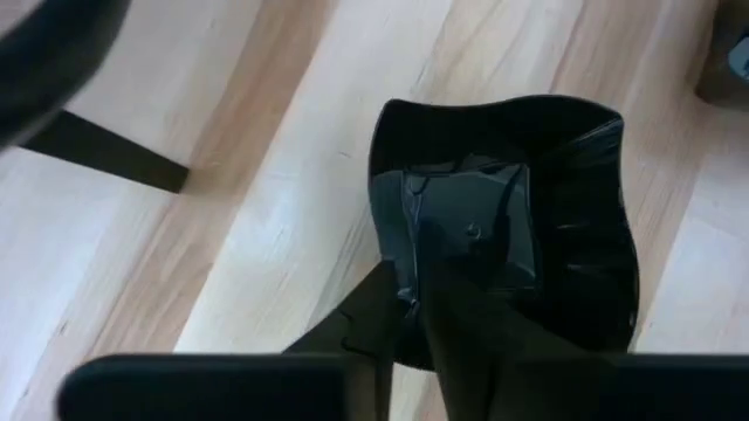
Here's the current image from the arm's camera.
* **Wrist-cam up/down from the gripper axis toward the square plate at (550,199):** up
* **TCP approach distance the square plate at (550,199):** 2.7cm
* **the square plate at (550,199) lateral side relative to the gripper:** right
